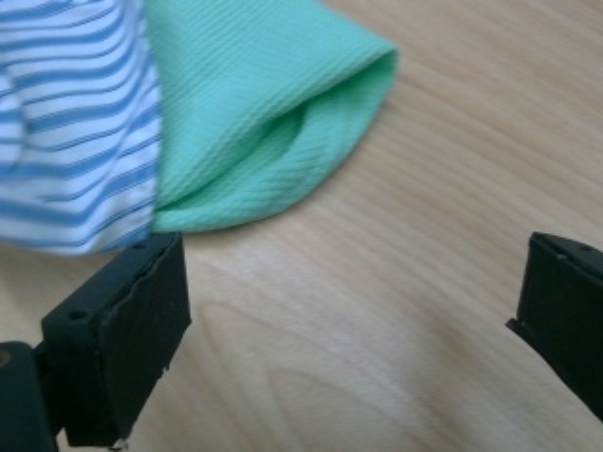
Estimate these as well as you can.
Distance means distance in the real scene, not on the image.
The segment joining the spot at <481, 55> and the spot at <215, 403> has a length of 0.17 metres.
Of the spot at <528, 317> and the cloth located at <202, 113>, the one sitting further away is the cloth located at <202, 113>.
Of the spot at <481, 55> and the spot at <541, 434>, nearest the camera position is the spot at <541, 434>.
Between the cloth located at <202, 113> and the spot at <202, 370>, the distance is 0.08 metres.
